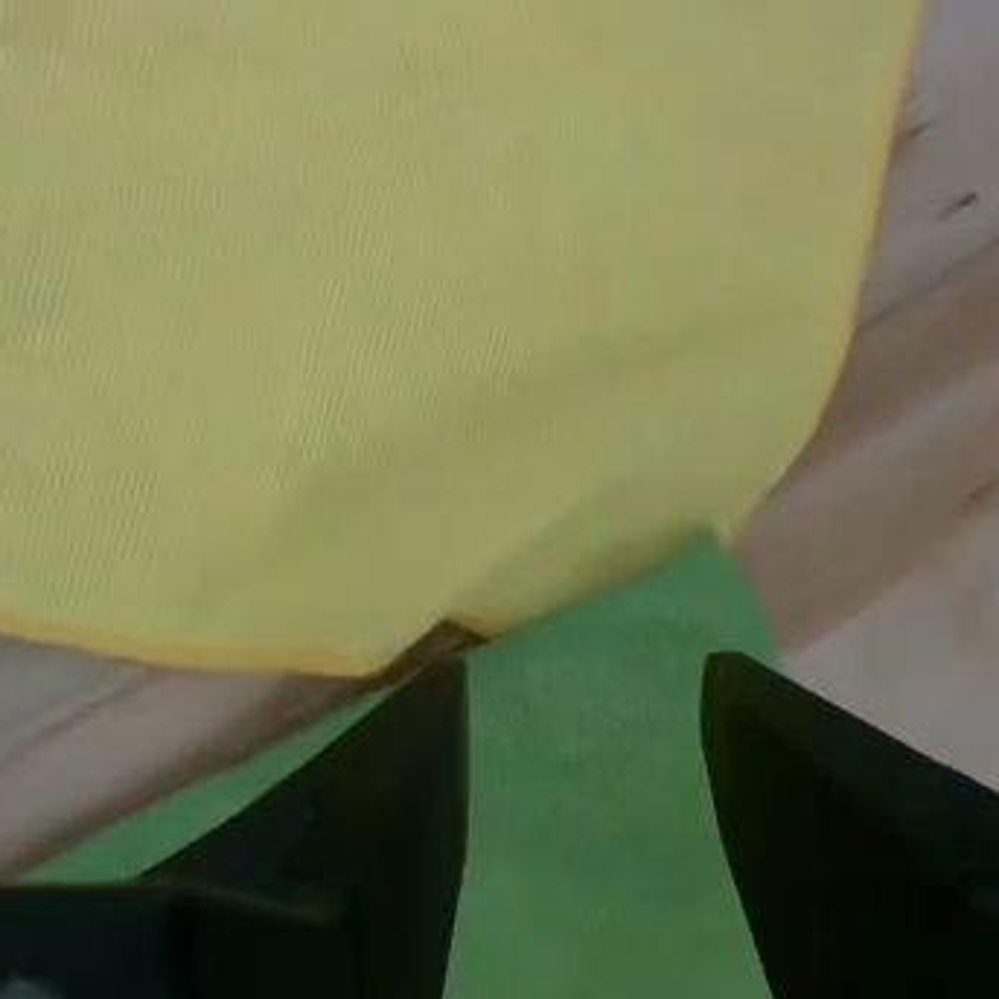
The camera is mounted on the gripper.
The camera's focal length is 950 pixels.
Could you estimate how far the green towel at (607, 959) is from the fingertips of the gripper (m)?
0.196 m
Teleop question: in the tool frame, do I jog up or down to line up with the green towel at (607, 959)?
Down
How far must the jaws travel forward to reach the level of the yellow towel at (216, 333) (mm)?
143 mm
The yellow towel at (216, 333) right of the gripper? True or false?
False
